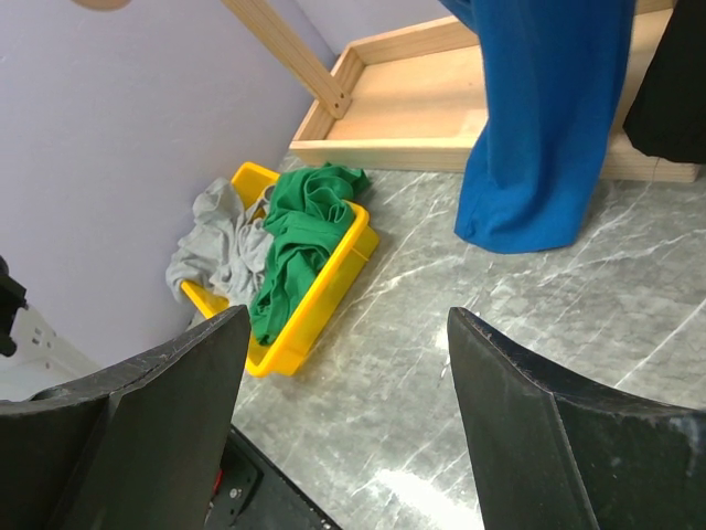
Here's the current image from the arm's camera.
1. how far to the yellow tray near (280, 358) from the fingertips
The yellow tray near (280, 358) is 16.3 inches away.
